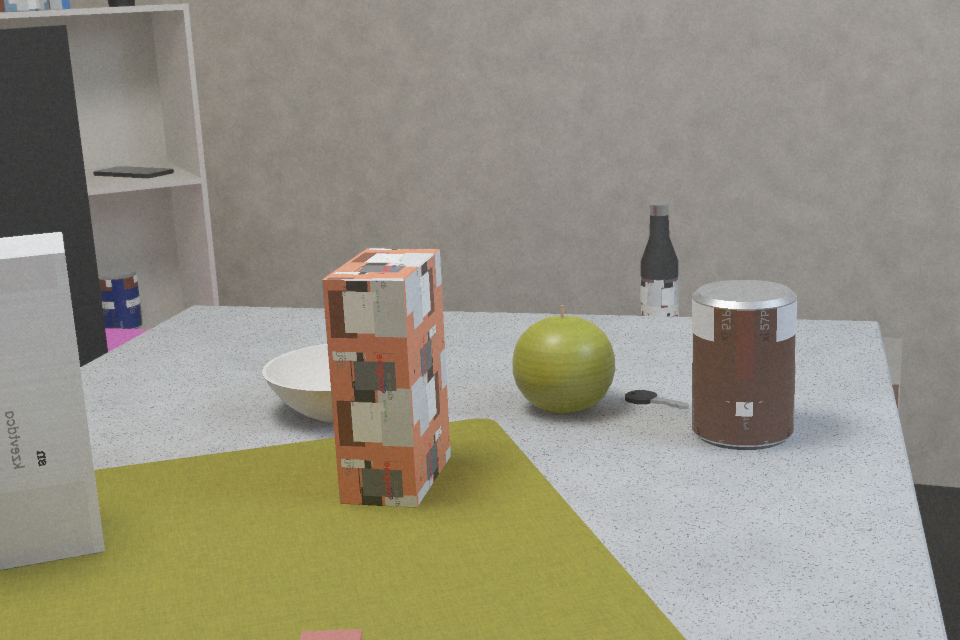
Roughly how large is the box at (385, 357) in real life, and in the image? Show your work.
Real span ≈ 17.4 cm
Endpoints: (380, 249), (393, 506)
Span in pixels = sqrt((393 - 380)^2 + (506 - 249)^2) = 257 px
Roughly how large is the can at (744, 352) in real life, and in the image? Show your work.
Real span ≈ 12.3 cm
Endpoints: (744, 280), (744, 449)
Span in pixels = 449 - 280 = 169 px
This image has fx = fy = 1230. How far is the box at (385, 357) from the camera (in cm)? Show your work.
Depth = focal length * real span / span in pixels = 1230 * 17.4 / 257 = 83.3 cm
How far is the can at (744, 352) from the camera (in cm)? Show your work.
Depth = focal length * real span / span in pixels = 1230 * 12.3 / 169 = 89.5 cm
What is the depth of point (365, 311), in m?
0.777
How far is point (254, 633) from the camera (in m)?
0.658
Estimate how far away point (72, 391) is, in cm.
73.3
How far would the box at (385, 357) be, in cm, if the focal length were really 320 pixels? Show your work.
Depth = focal length * real span / span in pixels = 320 * 17.4 / 257 = 21.7 cm
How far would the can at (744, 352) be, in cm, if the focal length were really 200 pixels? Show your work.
Depth = focal length * real span / span in pixels = 200 * 12.3 / 169 = 14.6 cm
